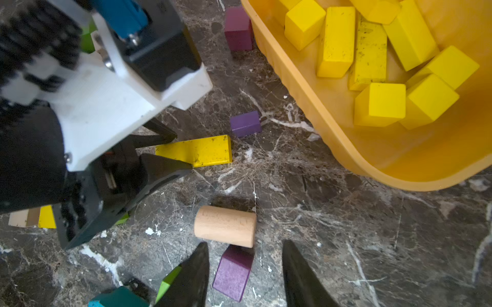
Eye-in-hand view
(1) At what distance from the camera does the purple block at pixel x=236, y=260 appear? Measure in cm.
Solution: about 16.2 centimeters
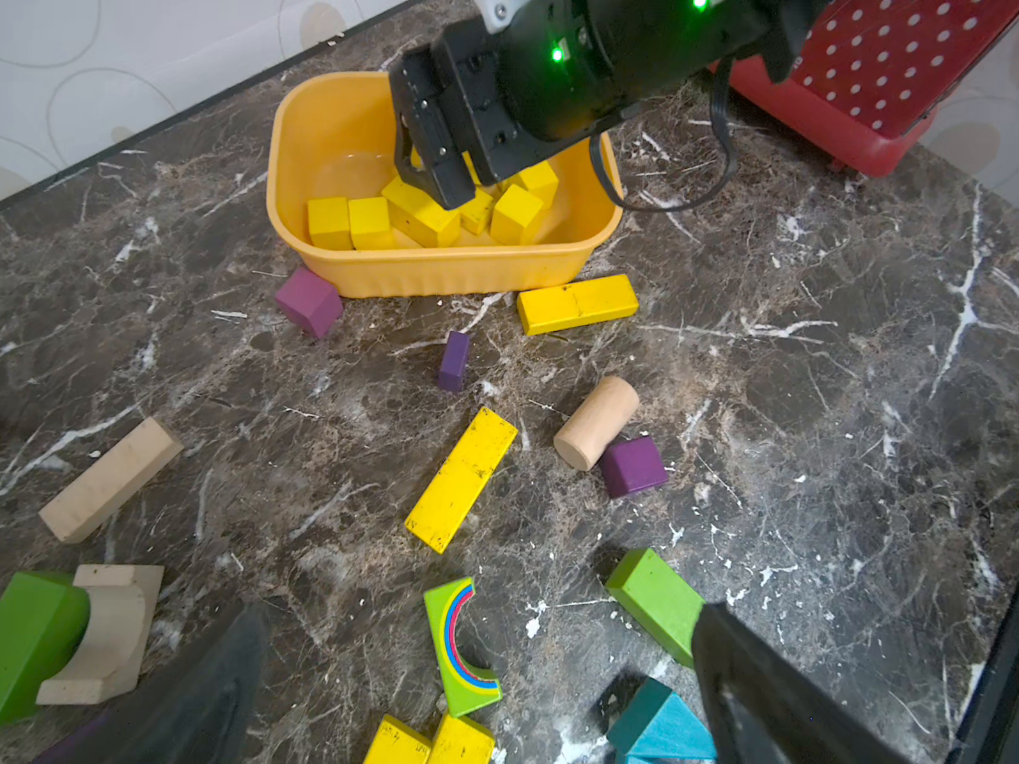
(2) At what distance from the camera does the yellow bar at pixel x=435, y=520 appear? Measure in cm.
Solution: about 26.7 centimeters
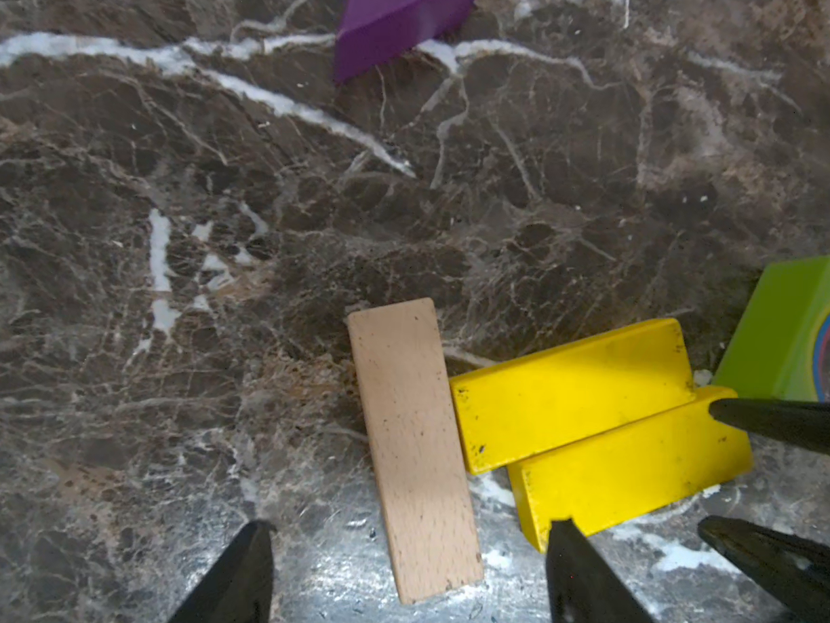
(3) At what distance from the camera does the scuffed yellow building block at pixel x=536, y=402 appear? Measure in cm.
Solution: about 15.7 centimeters
